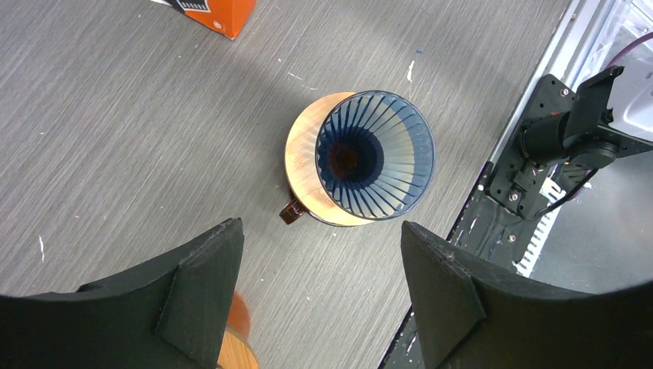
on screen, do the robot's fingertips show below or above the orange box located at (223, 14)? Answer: Below.
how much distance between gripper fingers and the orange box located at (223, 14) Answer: 28.1 cm.
